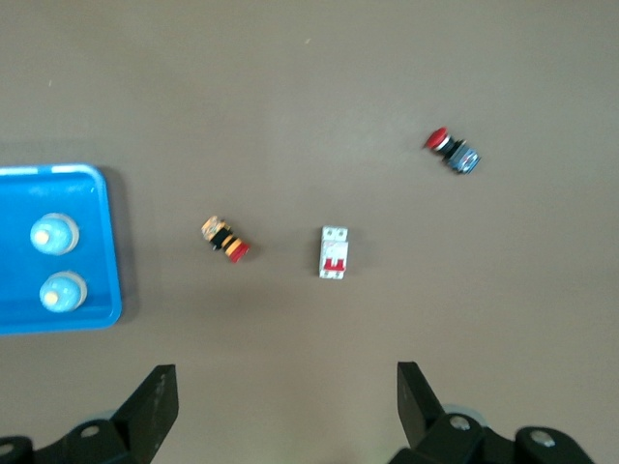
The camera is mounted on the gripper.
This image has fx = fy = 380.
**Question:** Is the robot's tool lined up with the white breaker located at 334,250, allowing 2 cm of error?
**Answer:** Nope

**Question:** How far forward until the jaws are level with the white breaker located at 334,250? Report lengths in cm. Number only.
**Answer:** 39.4

